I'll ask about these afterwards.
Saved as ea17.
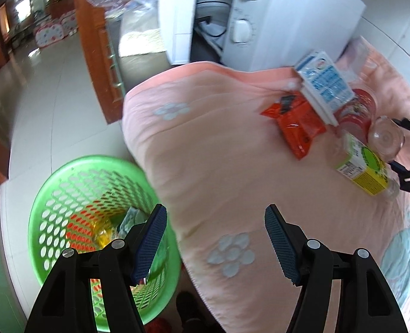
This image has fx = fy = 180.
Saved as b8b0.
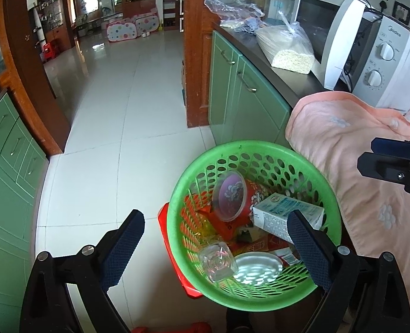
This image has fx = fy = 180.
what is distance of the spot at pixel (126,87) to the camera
approx. 1.479 m
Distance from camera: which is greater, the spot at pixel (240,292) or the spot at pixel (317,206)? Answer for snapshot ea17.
the spot at pixel (317,206)
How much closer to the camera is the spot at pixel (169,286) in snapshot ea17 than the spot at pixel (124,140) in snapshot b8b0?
0.938 m
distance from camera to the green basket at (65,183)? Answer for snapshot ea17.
approx. 0.234 m
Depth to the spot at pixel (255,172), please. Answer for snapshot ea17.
approx. 0.186 m
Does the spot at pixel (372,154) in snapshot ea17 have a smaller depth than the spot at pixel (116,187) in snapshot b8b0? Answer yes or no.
yes
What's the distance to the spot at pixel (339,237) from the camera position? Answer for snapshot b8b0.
approx. 0.193 m
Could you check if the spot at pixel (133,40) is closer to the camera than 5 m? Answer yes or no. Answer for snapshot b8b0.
yes
